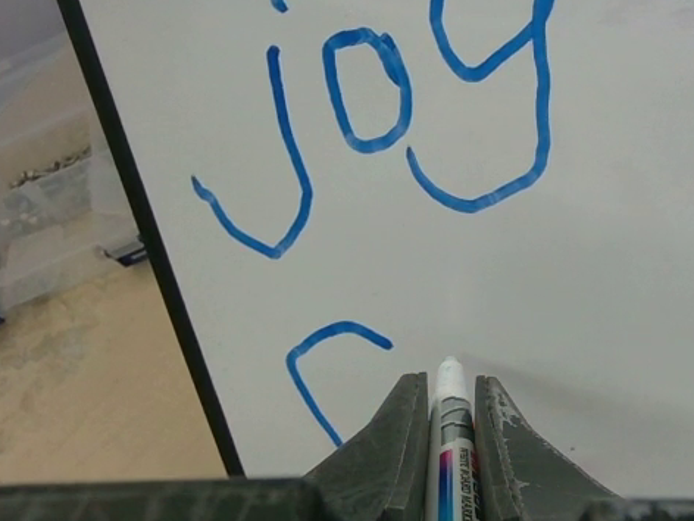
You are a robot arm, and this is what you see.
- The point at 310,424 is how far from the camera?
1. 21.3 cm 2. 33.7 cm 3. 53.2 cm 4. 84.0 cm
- 1
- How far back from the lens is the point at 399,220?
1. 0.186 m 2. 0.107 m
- 1
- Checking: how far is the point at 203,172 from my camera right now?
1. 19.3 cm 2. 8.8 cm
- 1
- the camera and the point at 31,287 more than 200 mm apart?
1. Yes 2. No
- 1
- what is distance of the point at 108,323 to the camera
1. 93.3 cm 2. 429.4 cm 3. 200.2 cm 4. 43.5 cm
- 4
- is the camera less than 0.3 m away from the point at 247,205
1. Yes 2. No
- 1
